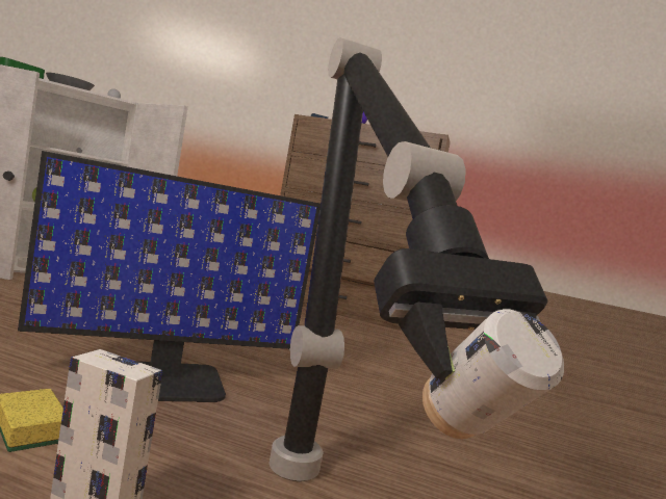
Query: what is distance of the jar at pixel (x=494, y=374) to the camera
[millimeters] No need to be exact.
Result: 317 mm
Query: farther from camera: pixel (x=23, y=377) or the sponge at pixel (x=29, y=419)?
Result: Pixel (x=23, y=377)
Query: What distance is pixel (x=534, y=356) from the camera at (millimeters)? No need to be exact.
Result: 319 mm
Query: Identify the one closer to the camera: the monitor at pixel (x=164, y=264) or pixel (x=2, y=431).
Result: Pixel (x=2, y=431)
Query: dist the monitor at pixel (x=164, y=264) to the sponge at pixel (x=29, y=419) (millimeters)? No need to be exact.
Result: 333 mm
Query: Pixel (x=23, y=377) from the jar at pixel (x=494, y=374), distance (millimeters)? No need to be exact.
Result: 850 mm
